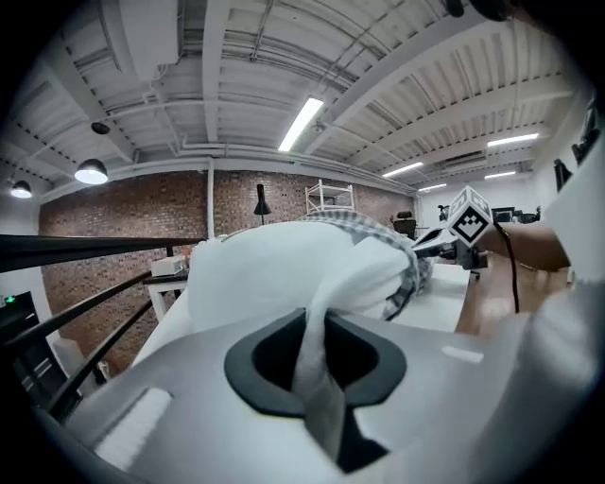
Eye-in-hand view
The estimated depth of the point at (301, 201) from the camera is 338 centimeters.
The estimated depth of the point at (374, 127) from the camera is 235 centimeters.
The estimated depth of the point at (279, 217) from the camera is 313 centimeters.
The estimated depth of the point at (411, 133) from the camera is 213 centimeters.
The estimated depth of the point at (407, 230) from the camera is 286 centimeters.
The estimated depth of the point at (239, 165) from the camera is 270 centimeters.
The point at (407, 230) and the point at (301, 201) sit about 258 centimeters from each other.
